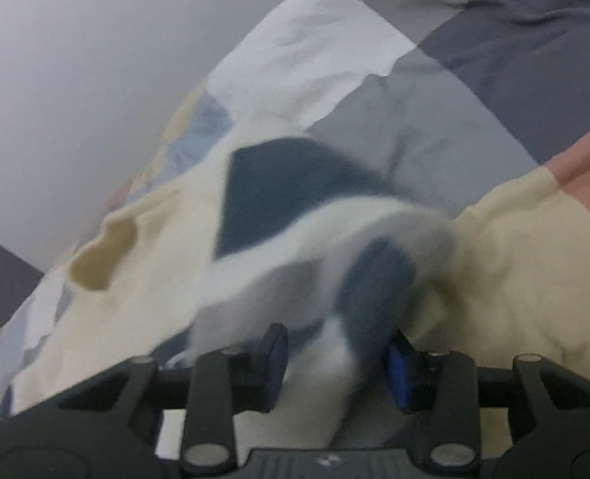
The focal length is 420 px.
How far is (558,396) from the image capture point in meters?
0.07

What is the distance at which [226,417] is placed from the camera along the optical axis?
0.228ft

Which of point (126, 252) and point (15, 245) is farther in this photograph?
point (15, 245)

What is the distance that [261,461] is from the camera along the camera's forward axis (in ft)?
0.18

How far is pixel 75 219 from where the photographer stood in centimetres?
124.2

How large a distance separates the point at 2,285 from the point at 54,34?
3.194 ft

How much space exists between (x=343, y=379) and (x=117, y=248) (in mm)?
336

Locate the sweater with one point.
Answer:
(353, 280)

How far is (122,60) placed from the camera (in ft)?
3.17

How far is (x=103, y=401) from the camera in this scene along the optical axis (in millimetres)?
81

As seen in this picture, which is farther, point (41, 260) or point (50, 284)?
point (41, 260)

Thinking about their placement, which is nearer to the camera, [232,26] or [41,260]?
[232,26]

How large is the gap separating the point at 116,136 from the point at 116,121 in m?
0.05

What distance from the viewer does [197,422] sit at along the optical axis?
6.8 centimetres

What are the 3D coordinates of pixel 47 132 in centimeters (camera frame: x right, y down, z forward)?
(-71.8, -30.2, 103.6)

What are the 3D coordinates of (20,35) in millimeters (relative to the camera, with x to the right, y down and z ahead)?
(-732, -524, 839)

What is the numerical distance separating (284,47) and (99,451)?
39.8 cm

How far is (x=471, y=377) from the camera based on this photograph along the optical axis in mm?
82
